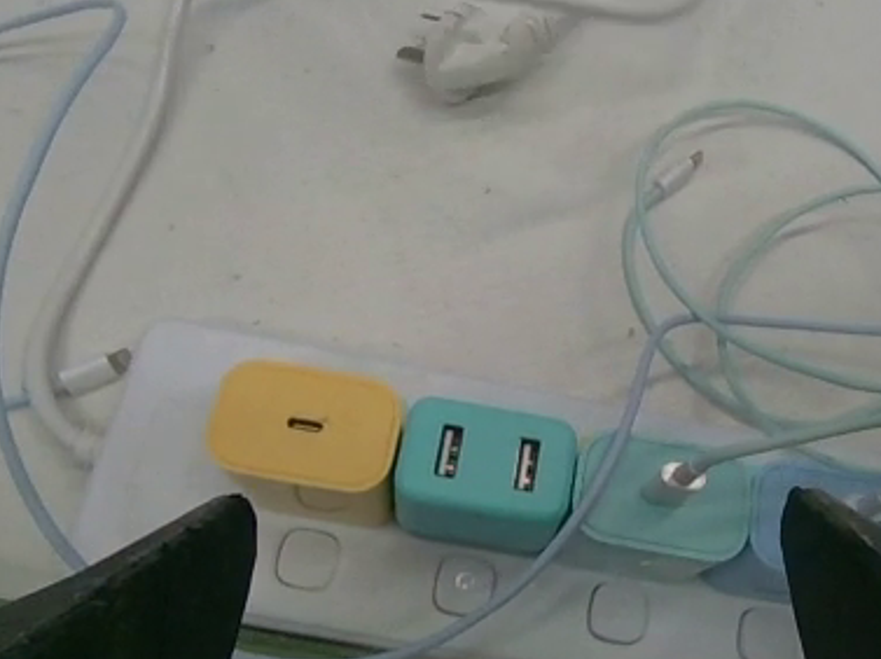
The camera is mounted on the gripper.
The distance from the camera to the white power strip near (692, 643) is 24.3 cm.
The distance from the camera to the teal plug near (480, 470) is 21.1 cm.
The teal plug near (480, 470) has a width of 4.0 cm.
